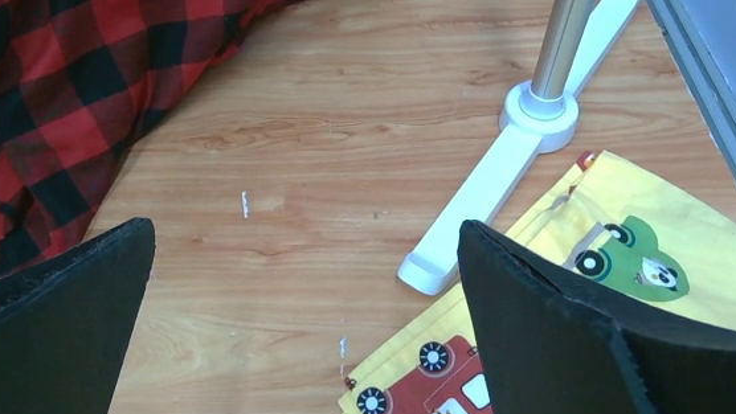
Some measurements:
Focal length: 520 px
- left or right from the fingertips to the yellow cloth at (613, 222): Right
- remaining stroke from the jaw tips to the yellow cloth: 12.1 cm
